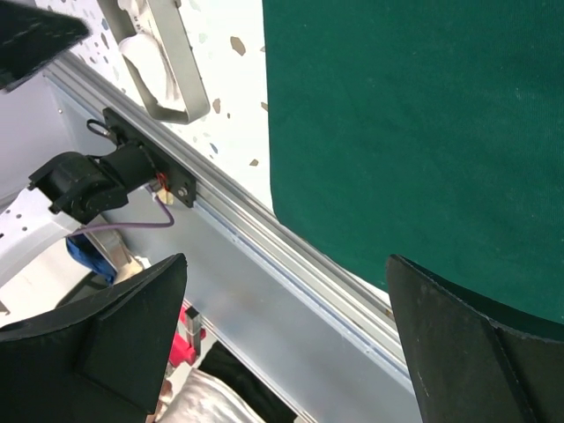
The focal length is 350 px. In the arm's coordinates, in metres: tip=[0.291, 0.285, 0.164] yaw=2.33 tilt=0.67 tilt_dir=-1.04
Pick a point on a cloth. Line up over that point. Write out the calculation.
Cloth: pixel (416, 112)
Going straight down, the gripper lands at: (421, 126)
Error right in the picture ≈ -0.005 m
Error up in the picture ≈ 0.009 m
Picture right, in the arm's axes = (cos(yaw), sin(yaw)) = (cos(2.33), sin(2.33)) = (-0.688, 0.725)
Picture up, in the arm's axes = (-sin(yaw), cos(yaw)) = (-0.725, -0.688)
Move = error right · picture right + error up · picture up = -0.005 · (-0.688, 0.725) + 0.009 · (-0.725, -0.688) = (-0.003, -0.010) m
Target = tip + move = (0.291, 0.285) + (-0.003, -0.010) = (0.288, 0.275) m
Length of the move = √((-0.003)² + (-0.010)²) = 0.010 m
Lined up already (within 0.02 m)? 0.010 < 0.02, so yes
